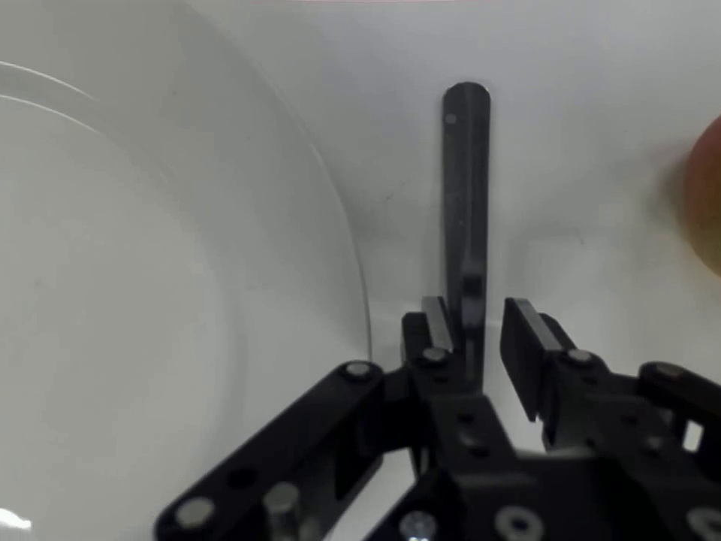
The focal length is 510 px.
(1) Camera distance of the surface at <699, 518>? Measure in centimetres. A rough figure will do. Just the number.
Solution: 7
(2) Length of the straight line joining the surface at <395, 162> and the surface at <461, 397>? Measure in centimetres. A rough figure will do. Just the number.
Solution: 10
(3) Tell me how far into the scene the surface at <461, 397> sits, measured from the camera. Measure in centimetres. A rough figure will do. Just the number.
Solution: 10
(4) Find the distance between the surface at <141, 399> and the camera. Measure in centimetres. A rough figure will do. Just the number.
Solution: 17
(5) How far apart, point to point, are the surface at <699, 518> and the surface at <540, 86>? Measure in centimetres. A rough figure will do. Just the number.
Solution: 15
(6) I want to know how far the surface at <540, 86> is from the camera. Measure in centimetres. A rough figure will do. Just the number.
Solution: 18
